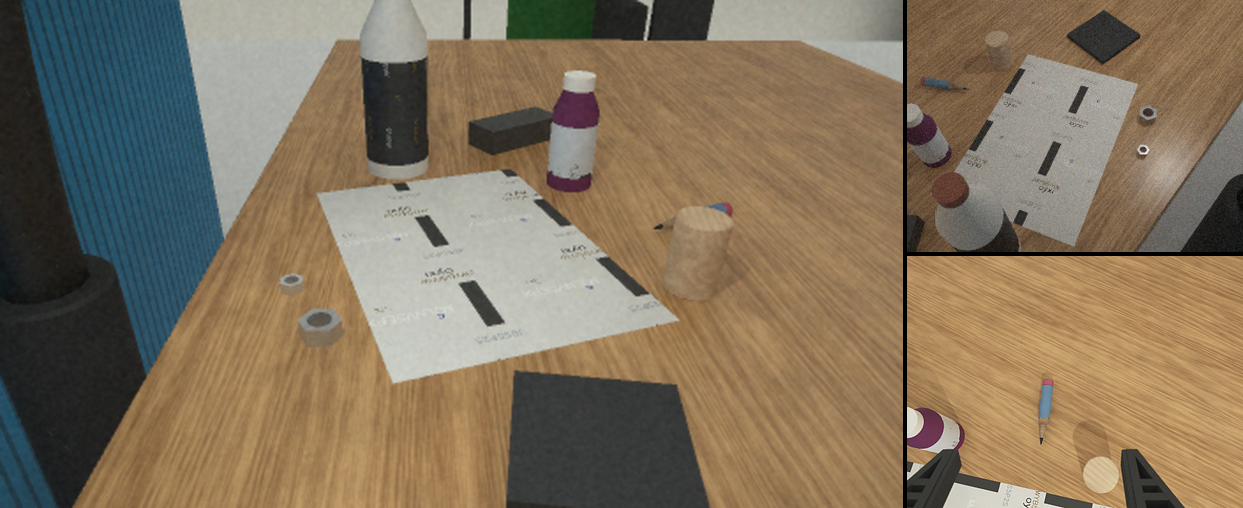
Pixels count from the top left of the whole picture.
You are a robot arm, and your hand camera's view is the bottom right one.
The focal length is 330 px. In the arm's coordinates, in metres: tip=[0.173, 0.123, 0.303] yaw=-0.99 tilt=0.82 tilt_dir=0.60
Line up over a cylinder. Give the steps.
Cylinder: at (1100, 474)
Spot straight below the gripper: (1073, 477)
Offset right in the image ~ 0.033 m
Offset up in the image ~ 0.002 m
Image right, in the arm's axes = (cos(yaw), sin(yaw)) = (cos(-0.99), sin(-0.99)) = (0.549, -0.836)
Image up, in the arm's axes = (-sin(yaw), cos(yaw)) = (0.836, 0.549)
Move = offset right * image right + offset up * image up = 0.033 * (0.549, -0.836) + 0.002 * (0.836, 0.549) = (0.020, -0.026) m
Goal = tip + move = (0.173, 0.123) + (0.020, -0.026) = (0.193, 0.097) m
Length of the move = sqrt(0.020**2 + (-0.026)**2) = 0.033 m
Lined up before the move (within 0.02 m)? 0.033 >= 0.02, so no
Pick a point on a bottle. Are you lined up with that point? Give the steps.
Bottle: at (932, 431)
Spot straight below the gripper: (1073, 477)
Offset right in the image ~ -0.150 m
Offset up in the image ~ 0.047 m
Image right, in the arm's axes = (cos(yaw), sin(yaw)) = (cos(-0.99), sin(-0.99)) = (0.549, -0.836)
Image up, in the arm's axes = (-sin(yaw), cos(yaw)) = (0.836, 0.549)
Move = offset right * image right + offset up * image up = -0.150 * (0.549, -0.836) + 0.047 * (0.836, 0.549) = (-0.043, 0.151) m
Goal = tip + move = (0.173, 0.123) + (-0.043, 0.151) = (0.130, 0.274) m
Length of the move = sqrt((-0.043)**2 + 0.151**2) = 0.157 m
Lined up (within 0.02 m)? 0.157 >= 0.02, so no
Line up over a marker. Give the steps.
Marker: at (1045, 406)
Spot straight below the gripper: (1073, 477)
Offset right in the image ~ -0.037 m
Offset up in the image ~ 0.090 m
Image right, in the arm's axes = (cos(yaw), sin(yaw)) = (cos(-0.99), sin(-0.99)) = (0.549, -0.836)
Image up, in the arm's axes = (-sin(yaw), cos(yaw)) = (0.836, 0.549)
Move = offset right * image right + offset up * image up = -0.037 * (0.549, -0.836) + 0.090 * (0.836, 0.549) = (0.055, 0.080) m
Goal = tip + move = (0.173, 0.123) + (0.055, 0.080) = (0.228, 0.203) m
Length of the move = sqrt(0.055**2 + 0.080**2) = 0.097 m
Lined up before the move (within 0.02 m)? 0.097 >= 0.02, so no
